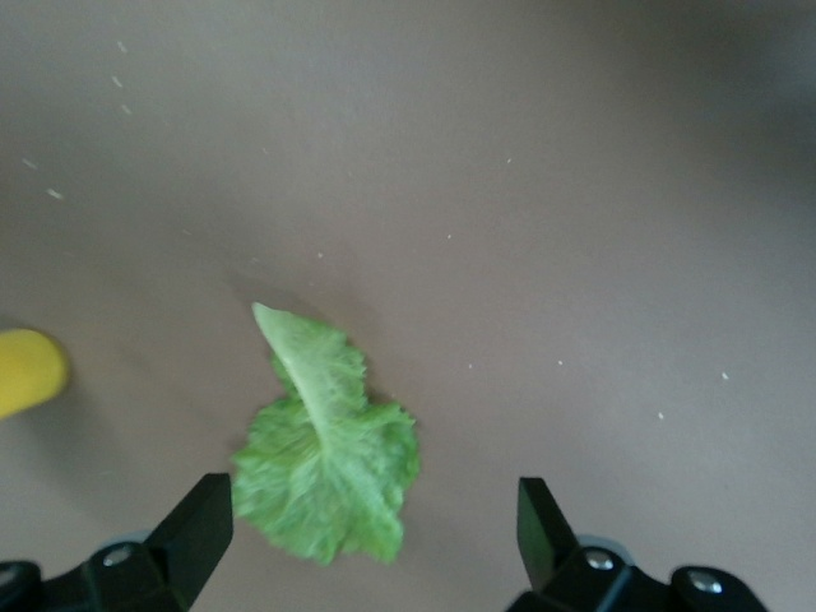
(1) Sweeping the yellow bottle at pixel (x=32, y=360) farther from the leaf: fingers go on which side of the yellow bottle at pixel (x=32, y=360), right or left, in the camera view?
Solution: right
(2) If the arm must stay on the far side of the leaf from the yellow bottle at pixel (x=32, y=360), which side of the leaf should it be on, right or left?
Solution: right
